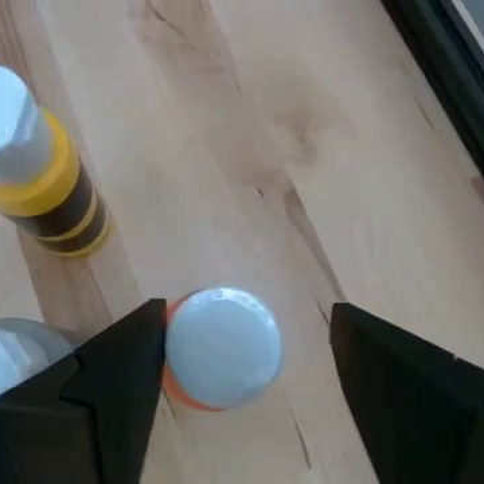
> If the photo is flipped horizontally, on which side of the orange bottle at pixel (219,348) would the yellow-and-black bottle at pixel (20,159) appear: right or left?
Right.
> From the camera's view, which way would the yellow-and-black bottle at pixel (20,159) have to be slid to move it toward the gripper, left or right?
Right.
